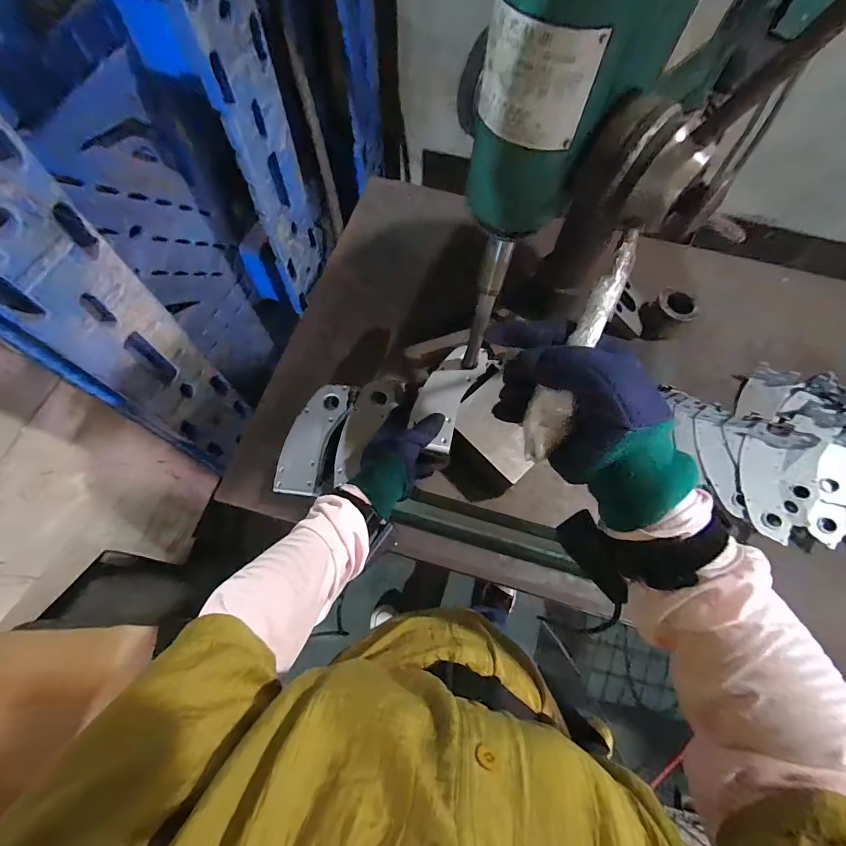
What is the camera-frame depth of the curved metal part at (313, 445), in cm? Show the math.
Edge pixels: (329, 384), (296, 496)
Physical size across the line of sight ≈ 17.2 cm
Size in the image = sqrt((329 - 296)^2 + (496 - 384)^2) = 117 px
Focal length ≈ 410 px
Depth = focal length * physical size / size in the image = 410 * 17.2 / 117 = 60.3 cm
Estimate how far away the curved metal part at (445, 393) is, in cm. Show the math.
Edge pixels: (481, 349), (435, 452)
Physical size across the line of sight ≈ 15.6 cm
Size in the image = sqrt((481 - 435)^2 + (452 - 349)^2) = 113 px
Depth = focal length * physical size / size in the image = 410 * 15.6 / 113 = 56.6 cm
